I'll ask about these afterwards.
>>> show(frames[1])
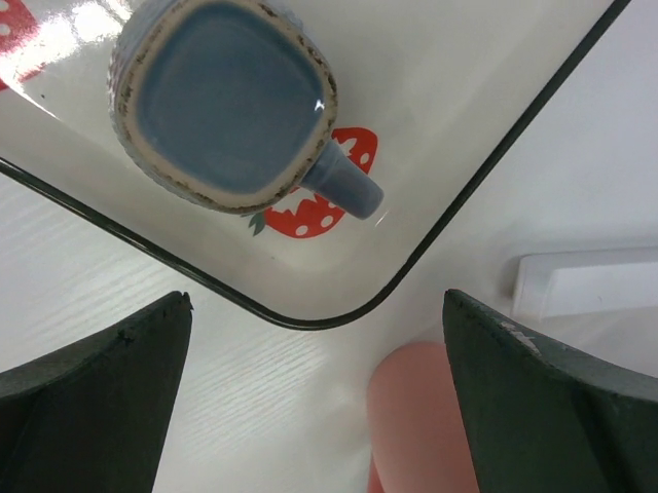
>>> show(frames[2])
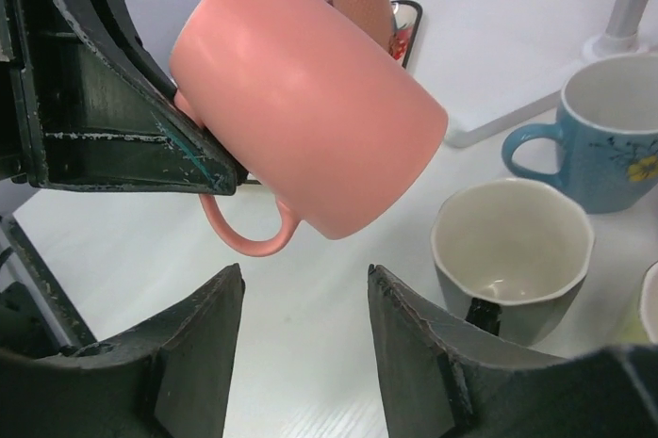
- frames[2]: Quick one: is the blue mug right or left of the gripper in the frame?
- right
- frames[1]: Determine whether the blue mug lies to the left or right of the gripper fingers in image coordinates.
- left
